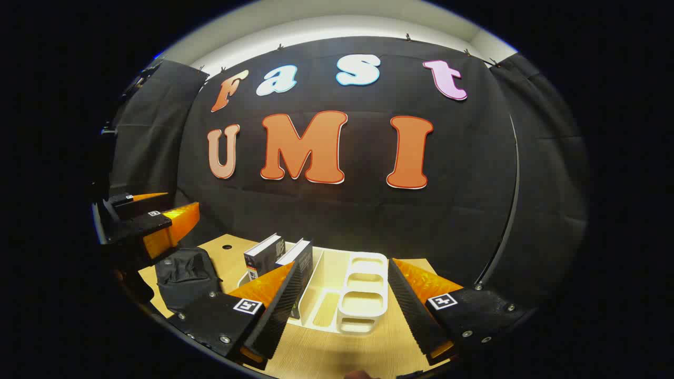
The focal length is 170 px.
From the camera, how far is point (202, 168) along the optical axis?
2.452 feet

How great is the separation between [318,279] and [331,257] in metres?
0.090

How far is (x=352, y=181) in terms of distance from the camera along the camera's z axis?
0.600 meters

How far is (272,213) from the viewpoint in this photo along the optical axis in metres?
0.708

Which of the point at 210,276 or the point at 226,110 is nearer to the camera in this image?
the point at 210,276

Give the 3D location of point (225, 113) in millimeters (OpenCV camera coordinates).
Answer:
(-605, -484, 651)

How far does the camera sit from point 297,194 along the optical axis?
2.149ft

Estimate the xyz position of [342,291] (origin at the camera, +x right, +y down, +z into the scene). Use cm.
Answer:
(0.8, 23.0, 29.7)

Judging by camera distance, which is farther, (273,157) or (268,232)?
(268,232)

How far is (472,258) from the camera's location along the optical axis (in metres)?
0.573

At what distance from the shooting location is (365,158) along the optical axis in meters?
0.570

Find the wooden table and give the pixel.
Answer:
(316,352)

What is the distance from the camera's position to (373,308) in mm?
260

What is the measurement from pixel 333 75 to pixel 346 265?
2.542ft

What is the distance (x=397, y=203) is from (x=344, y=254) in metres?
0.295

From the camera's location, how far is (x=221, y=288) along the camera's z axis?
371 millimetres

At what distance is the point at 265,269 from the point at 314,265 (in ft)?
0.534

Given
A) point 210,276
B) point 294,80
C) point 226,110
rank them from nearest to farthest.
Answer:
point 210,276, point 294,80, point 226,110
